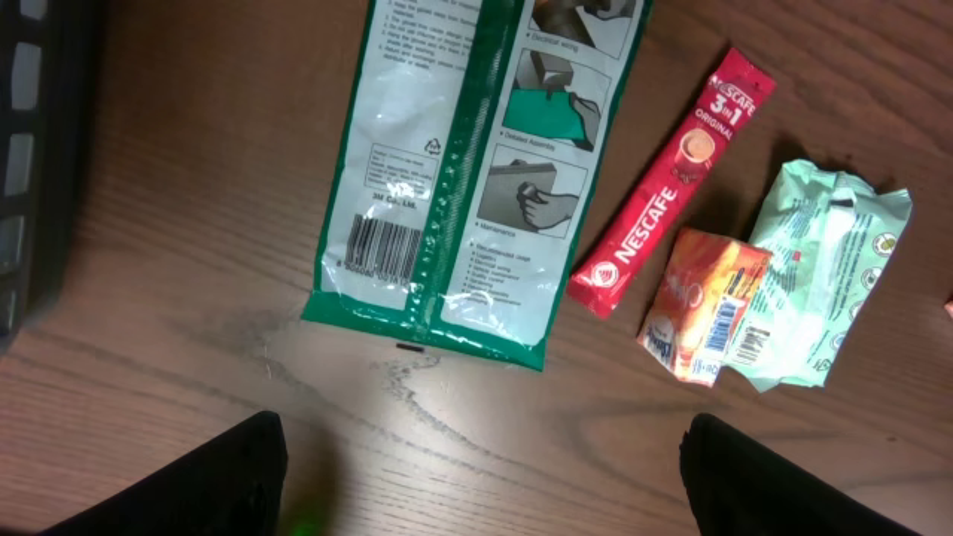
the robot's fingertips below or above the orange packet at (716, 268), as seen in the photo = below
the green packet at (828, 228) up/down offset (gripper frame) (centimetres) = 2.2 down
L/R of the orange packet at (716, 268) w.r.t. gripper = right
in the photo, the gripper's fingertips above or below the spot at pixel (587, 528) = above
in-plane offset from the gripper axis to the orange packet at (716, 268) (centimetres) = 11.4 to the right and 3.0 down
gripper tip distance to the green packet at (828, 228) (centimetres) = 25.6
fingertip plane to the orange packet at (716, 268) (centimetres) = 13.8
